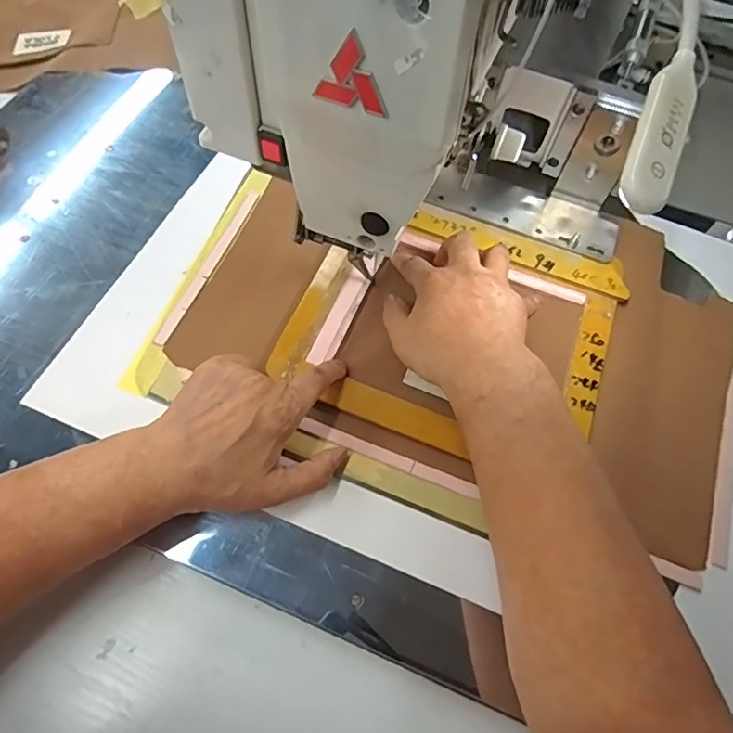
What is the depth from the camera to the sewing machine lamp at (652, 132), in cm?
28.3
